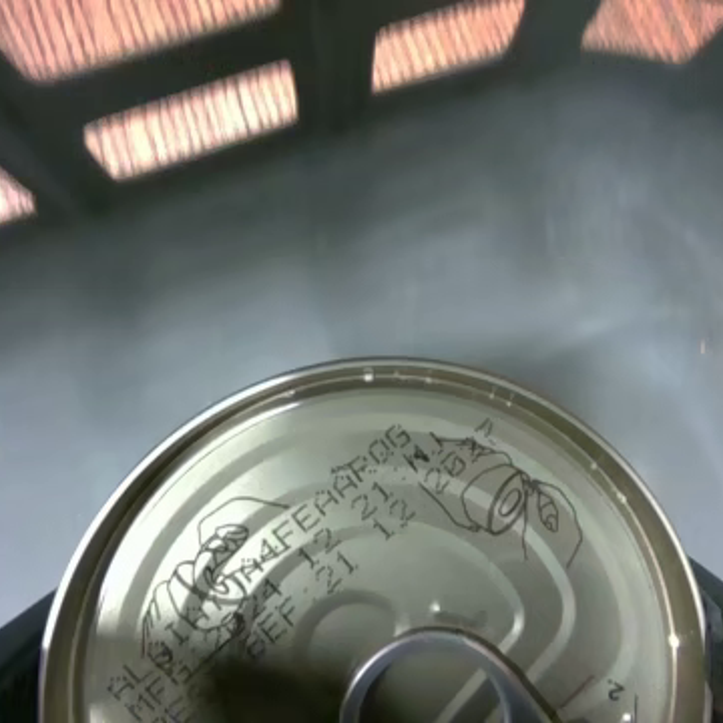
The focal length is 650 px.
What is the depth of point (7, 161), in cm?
7.3
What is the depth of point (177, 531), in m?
0.078
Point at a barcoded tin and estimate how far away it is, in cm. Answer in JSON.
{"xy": [384, 499], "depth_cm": 8.2}
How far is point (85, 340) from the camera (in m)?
0.102
